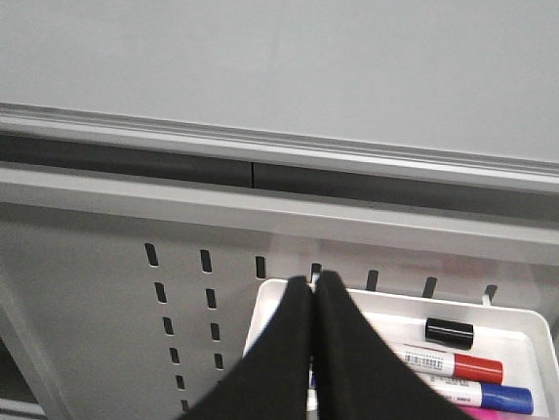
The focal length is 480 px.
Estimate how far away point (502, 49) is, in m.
0.230
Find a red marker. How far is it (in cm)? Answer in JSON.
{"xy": [455, 361], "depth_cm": 32.3}
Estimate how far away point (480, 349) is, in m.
0.337
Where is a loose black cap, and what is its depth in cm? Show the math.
Pixel: (449, 331)
Endpoints: (424, 330), (473, 338)
Span in the image = √((473 - 424)² + (338 - 330)²) = 50 px
Actual span ≈ 3.4 cm
Depth = focal length · actual span / span in the image = 480 · 3.4 / 50 = 32.6 cm
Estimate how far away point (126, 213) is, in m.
0.319
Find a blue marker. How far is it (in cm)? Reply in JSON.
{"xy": [488, 395], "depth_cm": 30.7}
